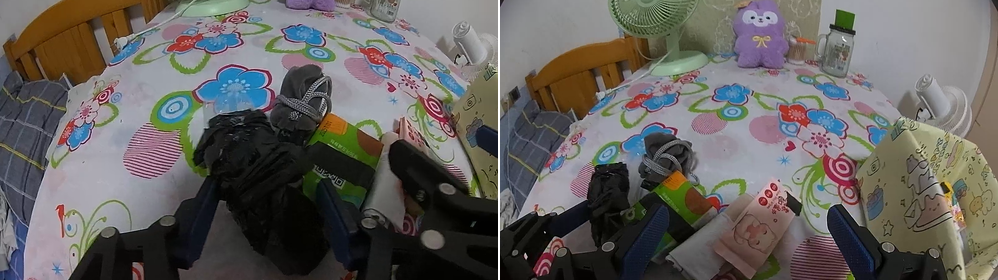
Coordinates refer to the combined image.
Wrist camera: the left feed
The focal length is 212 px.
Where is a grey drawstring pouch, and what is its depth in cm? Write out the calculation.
Pixel: (298, 99)
Edge pixels: (279, 95), (325, 114)
Span in pixels = √((325 − 279)² + (114 − 95)²) = 50 px
Actual span ≈ 3.8 cm
Distance from the camera = focal length × actual span ÷ span in pixels = 212 × 3.8 ÷ 50 = 16.1 cm
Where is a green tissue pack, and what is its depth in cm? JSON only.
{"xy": [339, 157], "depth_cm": 13.6}
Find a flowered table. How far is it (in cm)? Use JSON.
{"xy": [161, 154], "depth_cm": 16.2}
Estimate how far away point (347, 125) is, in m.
0.15
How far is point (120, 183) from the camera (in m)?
0.14
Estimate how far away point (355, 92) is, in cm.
22.7
